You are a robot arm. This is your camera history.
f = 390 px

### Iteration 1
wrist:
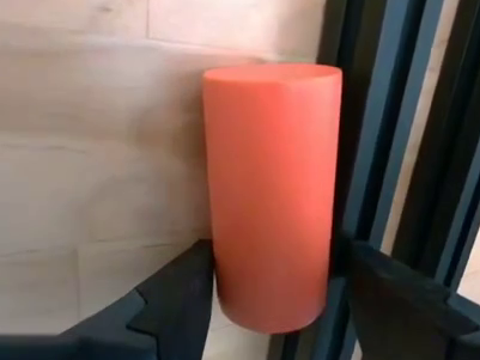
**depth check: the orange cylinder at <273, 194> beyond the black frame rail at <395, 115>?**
No

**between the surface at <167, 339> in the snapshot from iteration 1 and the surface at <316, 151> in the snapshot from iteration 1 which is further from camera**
The surface at <316, 151> in the snapshot from iteration 1


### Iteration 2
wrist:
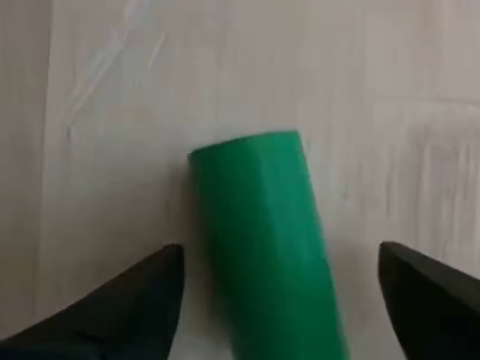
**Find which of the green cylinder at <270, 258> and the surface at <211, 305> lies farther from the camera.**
The surface at <211, 305>

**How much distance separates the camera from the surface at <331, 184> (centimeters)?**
11.8 cm

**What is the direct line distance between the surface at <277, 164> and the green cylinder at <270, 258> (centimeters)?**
2.2 cm

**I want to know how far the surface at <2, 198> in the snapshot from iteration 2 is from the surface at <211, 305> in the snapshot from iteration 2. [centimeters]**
6.3 cm

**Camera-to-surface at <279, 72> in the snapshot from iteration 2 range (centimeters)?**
11.7 cm


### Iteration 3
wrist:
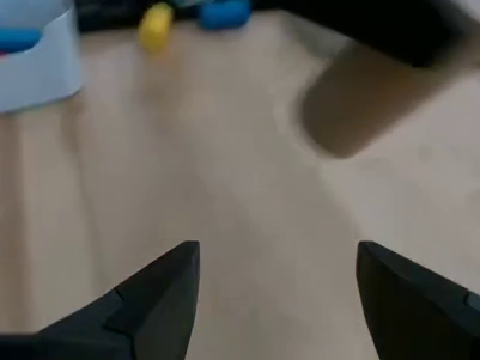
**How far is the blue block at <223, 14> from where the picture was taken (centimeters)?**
49.8 cm

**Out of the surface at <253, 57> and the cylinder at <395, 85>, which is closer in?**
The cylinder at <395, 85>

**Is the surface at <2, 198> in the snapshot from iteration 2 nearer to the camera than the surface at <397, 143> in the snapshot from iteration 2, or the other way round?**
The surface at <2, 198> in the snapshot from iteration 2

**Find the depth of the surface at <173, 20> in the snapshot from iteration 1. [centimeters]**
8.8 cm


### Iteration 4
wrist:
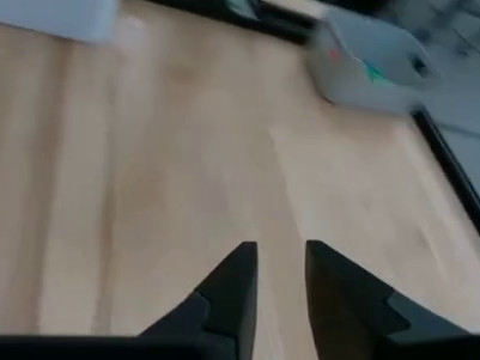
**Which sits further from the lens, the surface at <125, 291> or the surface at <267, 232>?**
The surface at <267, 232>


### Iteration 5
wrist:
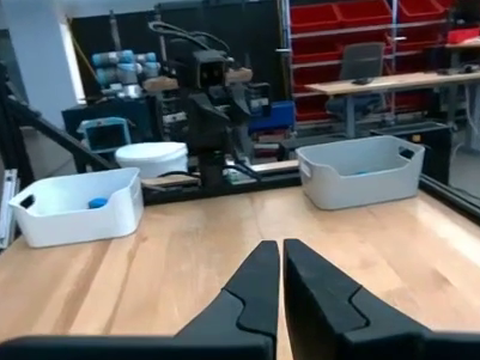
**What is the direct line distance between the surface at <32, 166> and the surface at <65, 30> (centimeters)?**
352.3 cm

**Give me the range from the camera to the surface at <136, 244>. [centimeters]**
60.6 cm

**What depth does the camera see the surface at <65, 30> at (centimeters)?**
374.5 cm

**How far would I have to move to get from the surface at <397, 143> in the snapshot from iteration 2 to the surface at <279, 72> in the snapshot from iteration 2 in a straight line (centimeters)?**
4.4 cm

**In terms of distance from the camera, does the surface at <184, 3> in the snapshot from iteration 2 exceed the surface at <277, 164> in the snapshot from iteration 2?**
Yes

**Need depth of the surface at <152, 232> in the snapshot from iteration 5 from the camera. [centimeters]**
63.9 cm

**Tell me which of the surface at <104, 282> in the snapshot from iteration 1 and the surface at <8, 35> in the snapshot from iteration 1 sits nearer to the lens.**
The surface at <8, 35> in the snapshot from iteration 1

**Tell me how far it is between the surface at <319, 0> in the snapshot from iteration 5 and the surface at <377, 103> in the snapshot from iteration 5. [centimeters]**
144.7 cm

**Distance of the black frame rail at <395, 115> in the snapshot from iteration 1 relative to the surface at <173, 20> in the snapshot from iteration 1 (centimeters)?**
6.7 cm

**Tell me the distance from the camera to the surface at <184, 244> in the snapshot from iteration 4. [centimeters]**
34.5 cm

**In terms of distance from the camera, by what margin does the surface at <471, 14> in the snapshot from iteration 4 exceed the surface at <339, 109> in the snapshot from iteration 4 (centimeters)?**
302.7 cm

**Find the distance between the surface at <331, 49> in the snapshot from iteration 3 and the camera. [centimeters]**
47.3 cm

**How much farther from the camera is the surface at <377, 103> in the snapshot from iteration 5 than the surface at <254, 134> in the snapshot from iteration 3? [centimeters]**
324.2 cm

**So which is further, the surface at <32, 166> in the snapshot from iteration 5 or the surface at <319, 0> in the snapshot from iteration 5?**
The surface at <319, 0> in the snapshot from iteration 5

